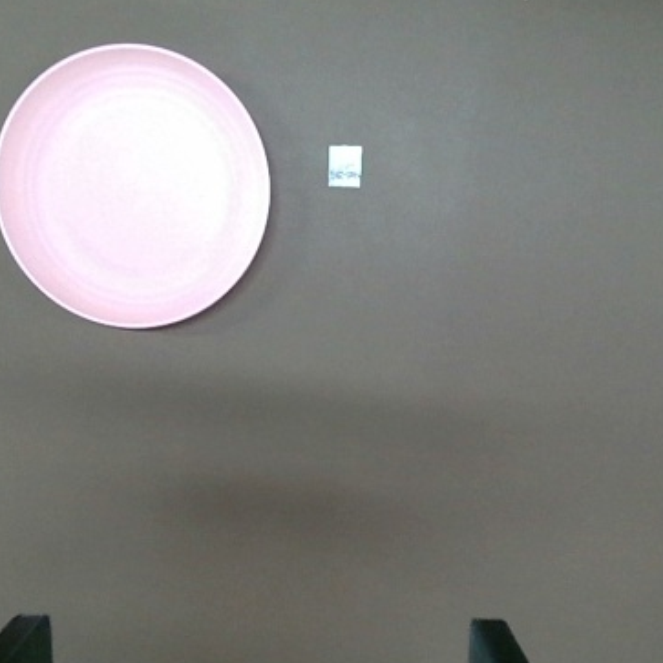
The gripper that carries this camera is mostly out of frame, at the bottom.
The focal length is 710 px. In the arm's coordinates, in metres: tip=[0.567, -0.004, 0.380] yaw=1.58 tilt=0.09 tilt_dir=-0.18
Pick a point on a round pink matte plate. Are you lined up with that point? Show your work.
Round pink matte plate: pixel (128, 161)
Spot straight below the gripper: (302, 357)
Gap right in the picture ≈ -0.126 m
Gap up in the picture ≈ 0.148 m
Picture right, in the arm's axes = (cos(yaw), sin(yaw)) = (cos(1.58), sin(1.58)) = (-0.009, 1.000)
Picture up, in the arm's axes = (-sin(yaw), cos(yaw)) = (-1.000, -0.009)
Move = gap right * picture right + gap up * picture up = -0.126 * (-0.009, 1.000) + 0.148 * (-1.000, -0.009) = (-0.147, -0.127) m
Goal = tip + move = (0.567, -0.004) + (-0.147, -0.127) = (0.420, -0.131) m
Length of the move = sqrt((-0.147)^2 + (-0.127)^2) = 0.194 m
Lined up (within 0.02 m)? 0.194 >= 0.02, so no
